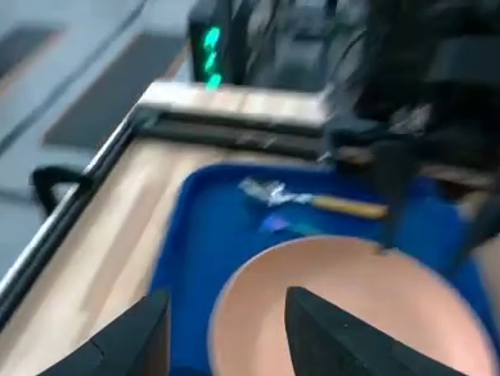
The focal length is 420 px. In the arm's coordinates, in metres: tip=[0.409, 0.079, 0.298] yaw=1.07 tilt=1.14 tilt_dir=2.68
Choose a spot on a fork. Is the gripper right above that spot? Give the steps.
Fork: pixel (276, 223)
Going straight down, the gripper lands: below the picture
Gap right in the picture ≈ 0.067 m
Gap up in the picture ≈ 0.324 m
Picture right, in the arm's axes = (cos(yaw), sin(yaw)) = (cos(1.07), sin(1.07)) = (0.480, 0.877)
Picture up, in the arm's axes = (-sin(yaw), cos(yaw)) = (-0.877, 0.480)
Move = gap right · picture right + gap up · picture up = 0.067 · (0.480, 0.877) + 0.324 · (-0.877, 0.480) = (-0.252, 0.214) m
New position = tip + move = (0.409, 0.079) + (-0.252, 0.214) = (0.157, 0.293) m
Distance to move = √((-0.252)² + 0.214²) = 0.331 m
Lined up (within 0.02 m)? 0.331 ≥ 0.02, so no
